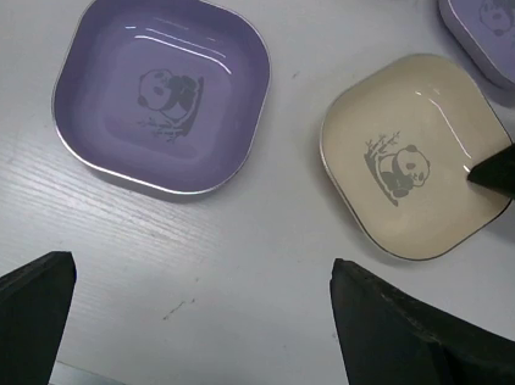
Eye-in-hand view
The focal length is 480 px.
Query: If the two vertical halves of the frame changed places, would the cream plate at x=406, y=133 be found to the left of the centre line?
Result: yes
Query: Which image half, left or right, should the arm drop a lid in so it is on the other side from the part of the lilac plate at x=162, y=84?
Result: right
